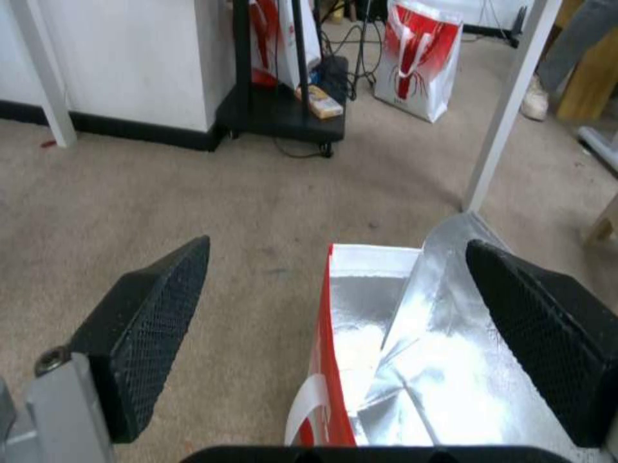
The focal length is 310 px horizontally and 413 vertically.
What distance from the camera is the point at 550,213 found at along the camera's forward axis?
37.51 inches

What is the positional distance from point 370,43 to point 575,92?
1.13m

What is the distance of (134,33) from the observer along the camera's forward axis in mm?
865

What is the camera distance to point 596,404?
70mm

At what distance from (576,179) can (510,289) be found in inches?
54.06

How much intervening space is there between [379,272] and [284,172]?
71.3 cm

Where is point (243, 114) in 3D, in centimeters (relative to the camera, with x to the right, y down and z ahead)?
(-22.4, -29.6, 103.7)

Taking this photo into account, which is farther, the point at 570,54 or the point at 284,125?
the point at 570,54

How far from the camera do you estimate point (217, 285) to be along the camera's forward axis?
0.67 meters

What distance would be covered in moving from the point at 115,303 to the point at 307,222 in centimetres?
75.9

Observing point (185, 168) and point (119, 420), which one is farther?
point (185, 168)

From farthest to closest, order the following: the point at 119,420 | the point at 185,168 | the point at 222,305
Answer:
the point at 185,168 > the point at 222,305 > the point at 119,420

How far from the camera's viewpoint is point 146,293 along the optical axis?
0.08 metres

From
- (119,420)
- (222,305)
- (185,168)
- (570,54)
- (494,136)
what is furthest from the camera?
(570,54)

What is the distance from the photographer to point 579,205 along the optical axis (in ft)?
3.27

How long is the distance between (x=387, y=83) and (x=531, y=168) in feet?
2.06

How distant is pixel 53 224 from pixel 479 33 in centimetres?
312.0

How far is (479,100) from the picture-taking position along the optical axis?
1609 mm

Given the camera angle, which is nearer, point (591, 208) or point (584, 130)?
point (591, 208)

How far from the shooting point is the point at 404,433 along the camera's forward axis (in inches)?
17.82

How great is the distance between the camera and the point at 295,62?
41.54 inches

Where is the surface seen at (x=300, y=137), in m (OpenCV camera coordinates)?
(-0.034, -0.236, 1.030)

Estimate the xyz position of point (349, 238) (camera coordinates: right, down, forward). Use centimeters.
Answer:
(9.9, 1.1, 81.0)
